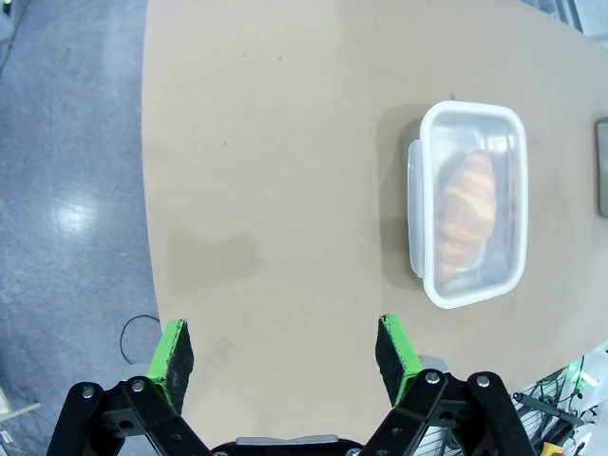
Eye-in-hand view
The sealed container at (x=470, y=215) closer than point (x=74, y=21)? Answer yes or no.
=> Yes.
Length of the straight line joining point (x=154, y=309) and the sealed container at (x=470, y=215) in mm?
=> roughly 1147 mm
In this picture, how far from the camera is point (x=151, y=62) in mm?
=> 275 mm or so.
